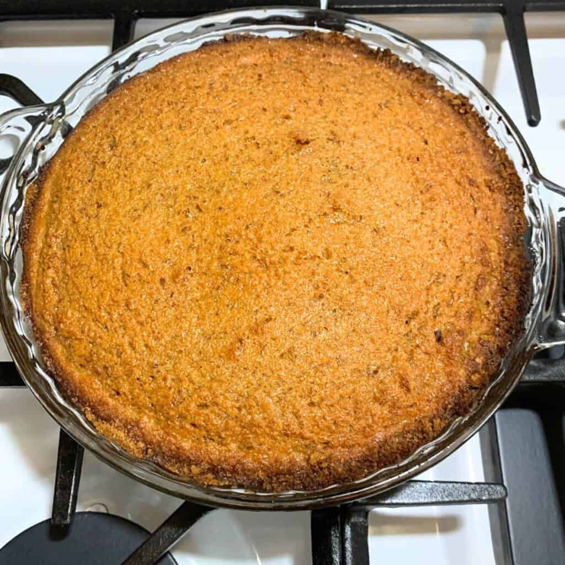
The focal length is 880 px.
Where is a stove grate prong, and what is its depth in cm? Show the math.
Position in the image: (67, 480)
Opposite edges: (62, 527), (70, 436)
Apparent span = sqrt((70 - 62)^2 + (527 - 436)^2) = 91 px
True span ≈ 4.8 cm
Distance = focal length * true span / apparent span = 880 * 4.8 / 91 = 46.4 cm
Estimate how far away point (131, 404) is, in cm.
42.9
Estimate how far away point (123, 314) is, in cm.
43.1
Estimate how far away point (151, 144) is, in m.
0.46
